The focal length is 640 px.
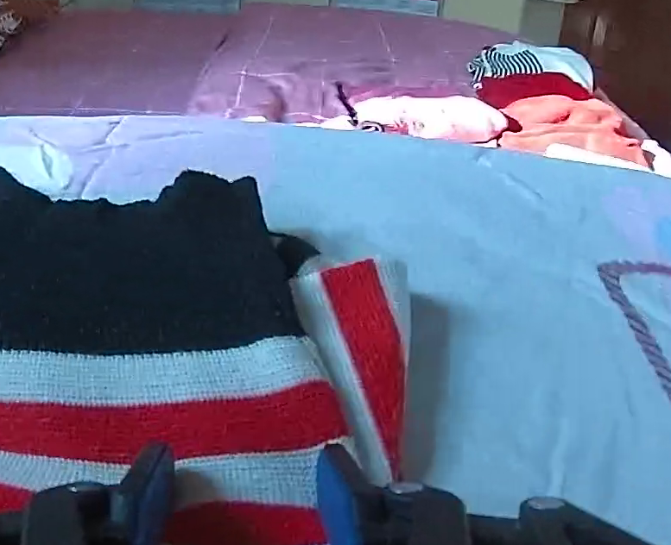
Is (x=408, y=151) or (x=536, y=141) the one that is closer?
(x=408, y=151)

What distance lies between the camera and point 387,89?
3.764ft

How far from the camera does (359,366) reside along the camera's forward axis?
0.629 ft

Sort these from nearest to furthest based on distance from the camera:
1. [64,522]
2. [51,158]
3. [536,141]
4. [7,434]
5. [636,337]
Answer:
[64,522] < [7,434] < [636,337] < [51,158] < [536,141]

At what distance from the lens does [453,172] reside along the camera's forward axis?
1.139 feet

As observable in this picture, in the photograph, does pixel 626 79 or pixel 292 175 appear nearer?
pixel 292 175

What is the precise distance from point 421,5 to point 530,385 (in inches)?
93.39

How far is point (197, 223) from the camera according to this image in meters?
0.240

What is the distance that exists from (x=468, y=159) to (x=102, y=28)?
158.4cm

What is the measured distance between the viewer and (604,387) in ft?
0.728

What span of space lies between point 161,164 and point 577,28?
3.004 m

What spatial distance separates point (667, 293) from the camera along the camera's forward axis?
27.8 centimetres

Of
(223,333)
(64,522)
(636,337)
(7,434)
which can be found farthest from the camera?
(636,337)

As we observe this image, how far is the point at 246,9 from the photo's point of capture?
172.8 cm

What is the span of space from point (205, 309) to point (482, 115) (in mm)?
961

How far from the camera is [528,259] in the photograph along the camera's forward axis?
285 millimetres

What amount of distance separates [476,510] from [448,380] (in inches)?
2.08

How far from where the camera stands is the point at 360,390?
18.4 cm

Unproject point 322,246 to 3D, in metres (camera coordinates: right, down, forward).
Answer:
(-0.005, -0.011, 0.272)

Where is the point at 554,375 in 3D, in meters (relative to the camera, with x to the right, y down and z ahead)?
(0.081, 0.036, 0.225)

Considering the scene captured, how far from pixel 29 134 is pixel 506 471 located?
0.313 metres

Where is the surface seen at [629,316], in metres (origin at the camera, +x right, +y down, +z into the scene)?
(0.129, 0.017, 0.260)

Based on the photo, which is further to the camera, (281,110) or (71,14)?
(71,14)
